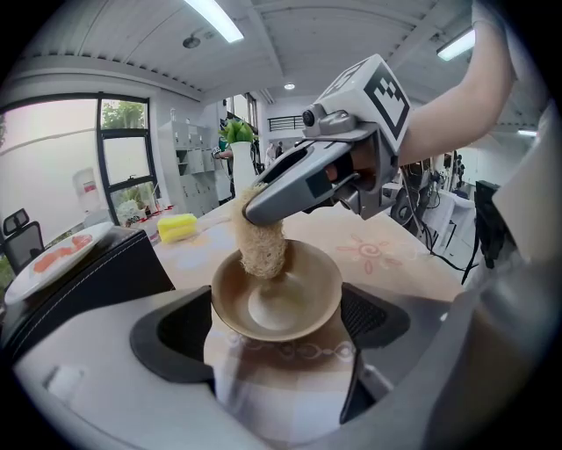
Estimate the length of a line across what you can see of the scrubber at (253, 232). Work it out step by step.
True size ~ 4.8 cm
Edge pixels: (235, 237), (282, 227)
Apparent size = sqrt((282 - 235)**2 + (237 - 227)**2) = 48 px
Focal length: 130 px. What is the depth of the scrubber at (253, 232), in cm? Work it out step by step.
Depth = focal length * true size / apparent size = 130 * 4.8 / 48 = 13.0 cm
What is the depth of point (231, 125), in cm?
38.6
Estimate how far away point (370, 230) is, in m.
0.264
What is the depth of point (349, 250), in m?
0.211
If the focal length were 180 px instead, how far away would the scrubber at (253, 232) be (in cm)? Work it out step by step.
Depth = focal length * true size / apparent size = 180 * 4.8 / 48 = 18.0 cm
